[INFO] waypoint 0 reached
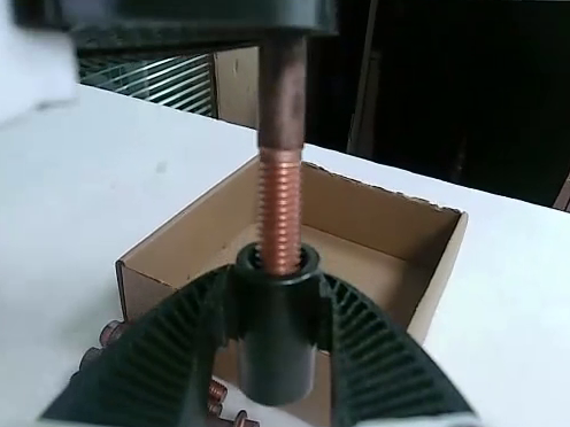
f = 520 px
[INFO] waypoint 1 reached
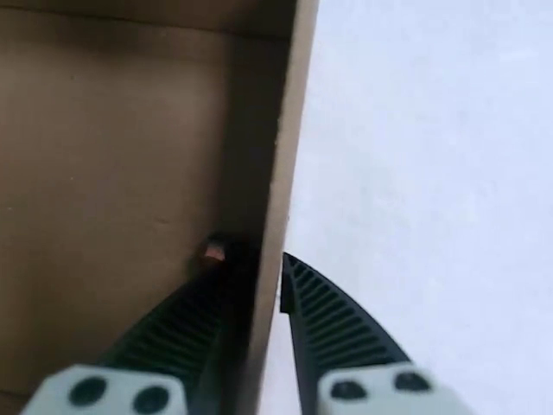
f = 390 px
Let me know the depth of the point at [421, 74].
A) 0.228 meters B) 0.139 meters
B
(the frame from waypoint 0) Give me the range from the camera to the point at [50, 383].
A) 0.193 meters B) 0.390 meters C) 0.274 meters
C
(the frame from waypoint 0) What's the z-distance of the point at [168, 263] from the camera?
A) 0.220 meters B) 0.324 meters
B
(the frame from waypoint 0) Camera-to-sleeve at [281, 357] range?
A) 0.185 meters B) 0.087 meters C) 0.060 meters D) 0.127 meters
D
